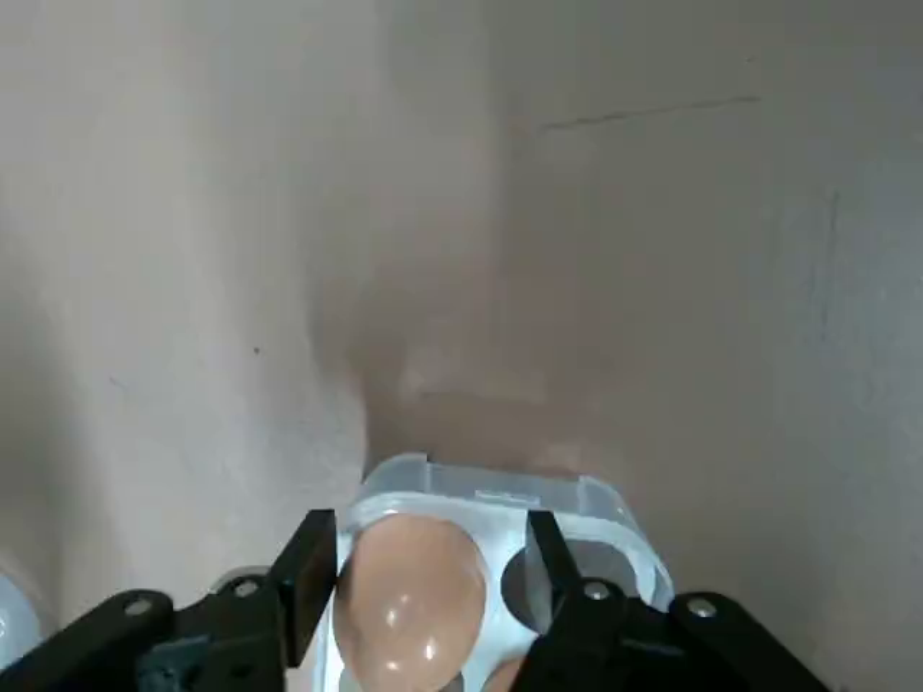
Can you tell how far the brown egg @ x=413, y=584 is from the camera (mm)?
Close to 135 mm.
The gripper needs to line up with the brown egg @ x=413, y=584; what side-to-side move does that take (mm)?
4 mm to the left.
